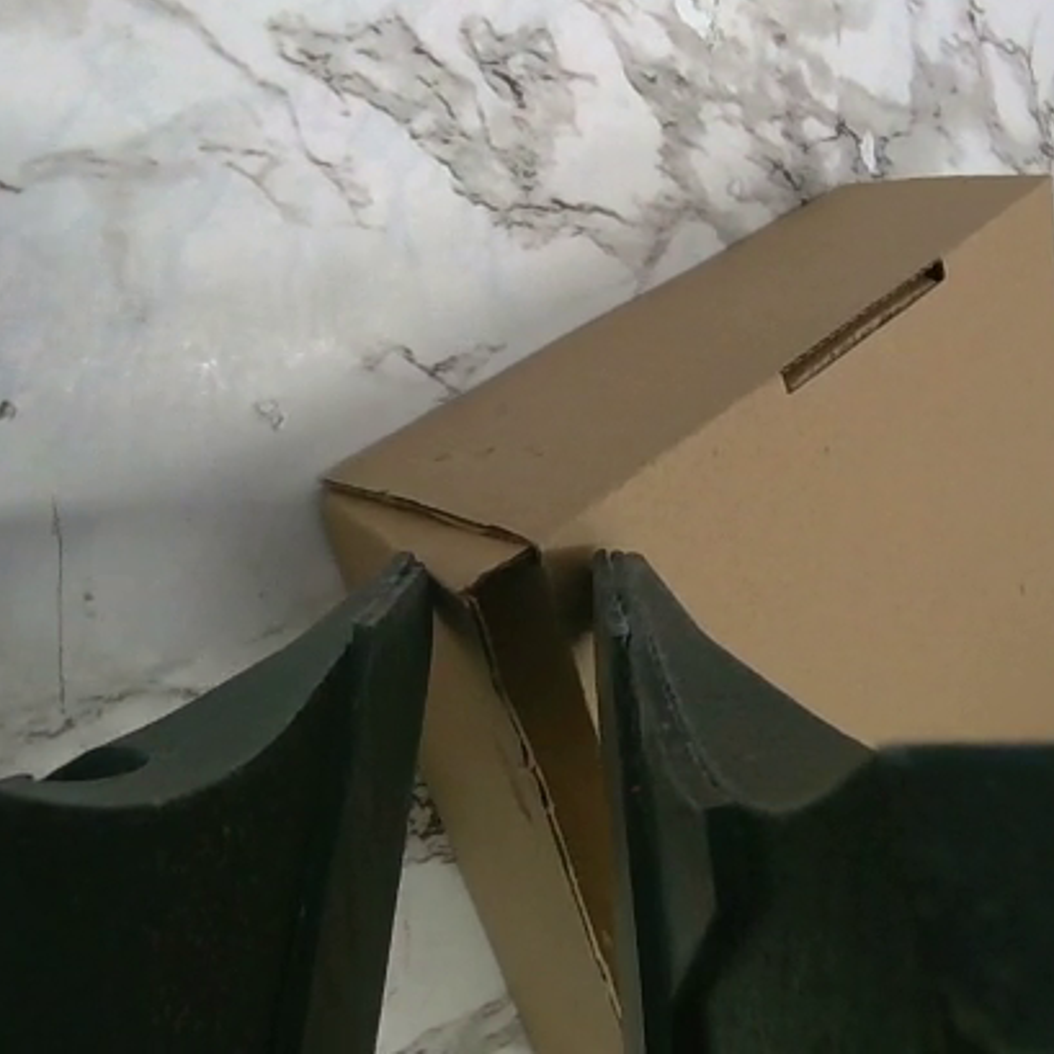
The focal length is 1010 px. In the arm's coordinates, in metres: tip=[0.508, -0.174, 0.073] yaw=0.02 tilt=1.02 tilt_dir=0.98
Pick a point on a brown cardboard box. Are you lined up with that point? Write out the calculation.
Brown cardboard box: at (818, 423)
Spot straight below the gripper: (512, 574)
Offset right in the picture ≈ 0.069 m
Offset up in the picture ≈ 0.019 m
Picture right, in the arm's axes = (cos(yaw), sin(yaw)) = (cos(0.02), sin(0.02)) = (1.000, 0.020)
Picture up, in the arm's axes = (-sin(yaw), cos(yaw)) = (-0.020, 1.000)
Move = offset right · picture right + offset up · picture up = 0.069 · (1.000, 0.020) + 0.019 · (-0.020, 1.000) = (0.069, 0.020) m
Goal = tip + move = (0.508, -0.174) + (0.069, 0.020) = (0.577, -0.154) m
Length of the move = √(0.069² + 0.020²) = 0.072 m
Lined up (within 0.02 m)? 0.072 ≥ 0.02, so no
